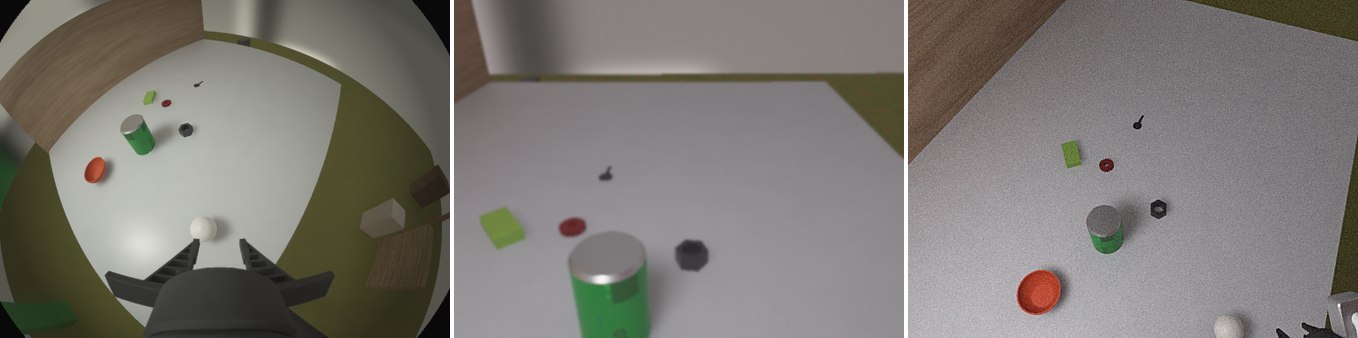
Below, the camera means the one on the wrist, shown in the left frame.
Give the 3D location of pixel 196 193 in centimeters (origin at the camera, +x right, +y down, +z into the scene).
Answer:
(-7.0, 6.1, 38.7)

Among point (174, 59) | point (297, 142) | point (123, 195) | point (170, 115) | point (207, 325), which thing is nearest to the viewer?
point (207, 325)

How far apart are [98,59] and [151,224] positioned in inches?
34.26

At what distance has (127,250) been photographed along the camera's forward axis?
310 millimetres

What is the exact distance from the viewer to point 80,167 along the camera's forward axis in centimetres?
42.6

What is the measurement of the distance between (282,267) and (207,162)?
44.16 inches

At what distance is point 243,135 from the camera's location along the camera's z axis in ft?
1.557

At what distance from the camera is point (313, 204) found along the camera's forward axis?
1284mm

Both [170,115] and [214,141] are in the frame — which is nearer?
[214,141]

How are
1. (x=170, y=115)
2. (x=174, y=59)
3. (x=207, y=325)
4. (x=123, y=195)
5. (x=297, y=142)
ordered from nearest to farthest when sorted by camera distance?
1. (x=207, y=325)
2. (x=123, y=195)
3. (x=297, y=142)
4. (x=170, y=115)
5. (x=174, y=59)

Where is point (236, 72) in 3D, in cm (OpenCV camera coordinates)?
(5.7, -45.9, 67.0)

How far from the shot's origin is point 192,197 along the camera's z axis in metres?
0.382

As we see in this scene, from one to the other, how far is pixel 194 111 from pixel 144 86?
0.369 meters

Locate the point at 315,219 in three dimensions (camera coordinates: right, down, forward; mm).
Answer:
(818, 444, 1217)

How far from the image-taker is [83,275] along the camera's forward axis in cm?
88.2

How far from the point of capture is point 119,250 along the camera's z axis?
308 millimetres

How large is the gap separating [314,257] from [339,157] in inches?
45.31

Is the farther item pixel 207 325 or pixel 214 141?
pixel 214 141

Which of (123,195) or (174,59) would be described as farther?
(174,59)

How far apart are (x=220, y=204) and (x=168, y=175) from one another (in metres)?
0.161

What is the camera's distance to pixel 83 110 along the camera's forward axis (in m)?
0.595

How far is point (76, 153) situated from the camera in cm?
46.1

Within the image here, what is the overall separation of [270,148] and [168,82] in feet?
1.832
